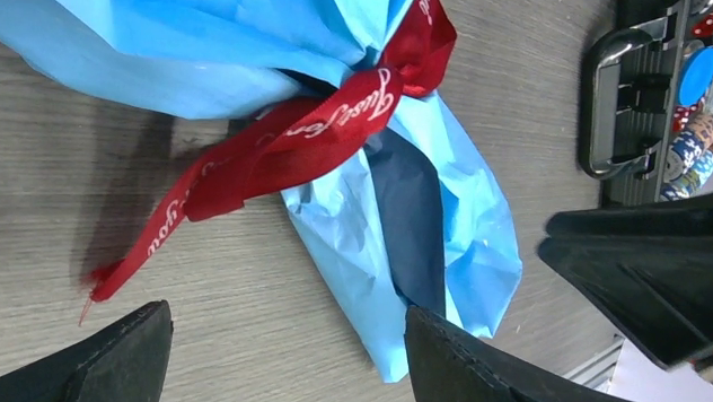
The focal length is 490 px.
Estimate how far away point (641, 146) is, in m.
0.45
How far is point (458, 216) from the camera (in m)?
0.24
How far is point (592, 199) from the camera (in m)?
0.52
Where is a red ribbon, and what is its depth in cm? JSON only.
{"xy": [289, 149], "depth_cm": 17.4}
